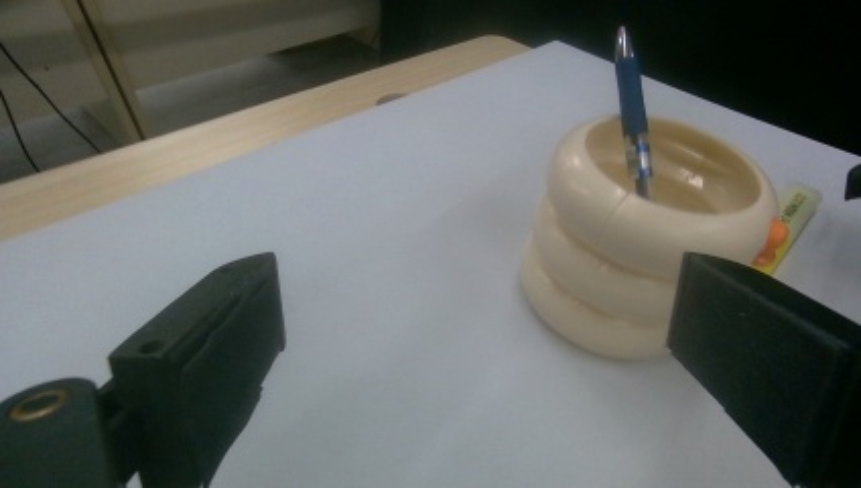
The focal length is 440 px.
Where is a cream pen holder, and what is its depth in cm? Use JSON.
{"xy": [612, 240], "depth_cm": 18.4}
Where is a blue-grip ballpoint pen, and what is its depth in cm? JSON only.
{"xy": [632, 106], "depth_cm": 21.7}
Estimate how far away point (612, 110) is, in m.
0.438
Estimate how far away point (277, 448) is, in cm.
19.3
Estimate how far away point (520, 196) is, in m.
0.332
